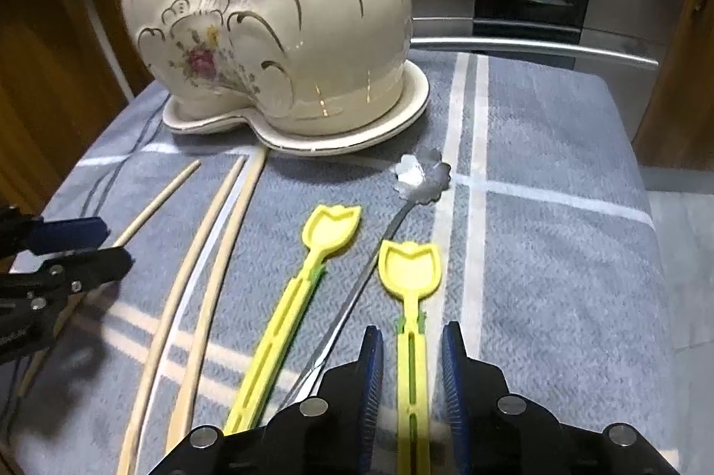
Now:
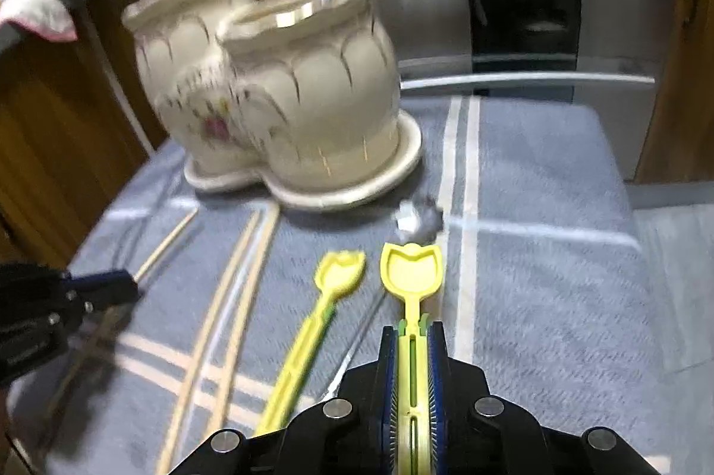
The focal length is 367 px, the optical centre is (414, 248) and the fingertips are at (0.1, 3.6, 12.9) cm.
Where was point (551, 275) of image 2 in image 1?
[567, 246]
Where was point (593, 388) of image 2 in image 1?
[609, 374]
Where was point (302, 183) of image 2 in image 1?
[294, 127]
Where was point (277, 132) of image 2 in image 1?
[271, 65]
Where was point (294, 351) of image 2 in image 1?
[276, 317]
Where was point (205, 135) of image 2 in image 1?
[189, 71]
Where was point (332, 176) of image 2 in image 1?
[329, 120]
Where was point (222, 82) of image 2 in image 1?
[212, 9]
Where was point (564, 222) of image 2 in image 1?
[578, 191]
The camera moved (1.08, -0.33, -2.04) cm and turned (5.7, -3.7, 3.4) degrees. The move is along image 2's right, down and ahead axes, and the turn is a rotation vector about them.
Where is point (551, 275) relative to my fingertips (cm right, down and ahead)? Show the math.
Same point in image 1: (567, 246)
Lens distortion: small
With the camera's turn undone = (567, 246) rotated by (-5.7, 3.7, -3.4) degrees = (597, 273)
Disparity in x = 597 - 551 = 46 px
Pixels from centre = 597 - 414 = 183 px
Depth = (focal length * move right - pixels from centre * move ahead) / disparity = (367 * 1.08 - 183 * (-2.04)) / 46 = (396.36 - (-373.32)) / 46 = 769.68 / 46 = 16.7 cm
Right of the camera: about 6.6 cm
Down from the camera: about 1.3 cm
From the fingertips = (right, down, depth) - fingertips = (6.6, 1.3, 16.7) - (0.1, 3.6, 12.9) = (6.5, -2.3, 3.8) cm
Between the fingers? no
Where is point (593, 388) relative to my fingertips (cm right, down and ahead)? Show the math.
Same point in image 1: (609, 374)
Lens distortion: significant, but it mostly cancels in the depth
With the camera's turn undone = (609, 374) rotated by (-5.7, 3.7, -3.4) degrees = (658, 409)
Disparity in x = 658 - 593 = 65 px
Pixels from centre = 658 - 414 = 244 px
Depth = (focal length * move right - pixels from centre * move ahead) / disparity = (367 * 1.08 - 244 * (-2.04)) / 65 = (396.36 - (-497.76)) / 65 = 894.12 / 65 = 13.8 cm
Right of the camera: about 7.8 cm
Down from the camera: about 6.1 cm
From the fingertips = (right, down, depth) - fingertips = (7.8, 6.1, 13.8) - (0.1, 3.6, 12.9) = (7.7, 2.5, 0.9) cm
Between the fingers? no
